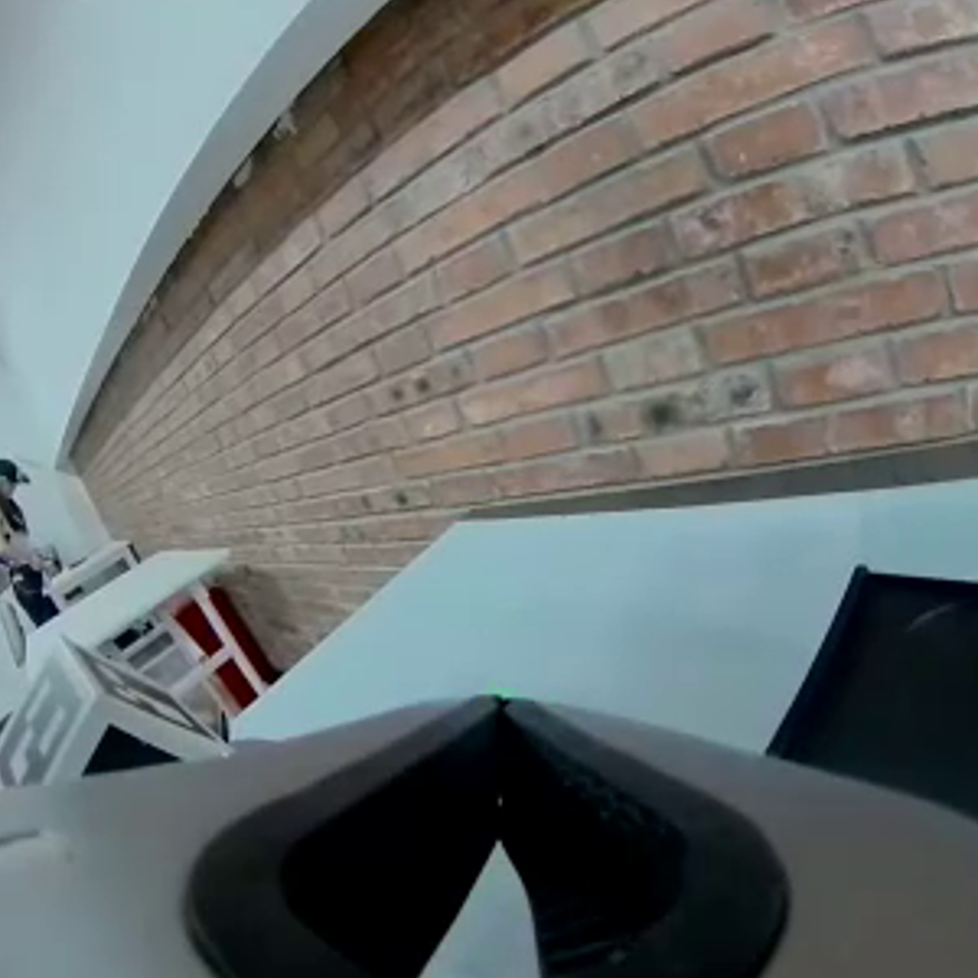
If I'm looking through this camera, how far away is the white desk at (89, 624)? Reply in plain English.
The white desk at (89, 624) lies at roughly 44.1 in from the camera.
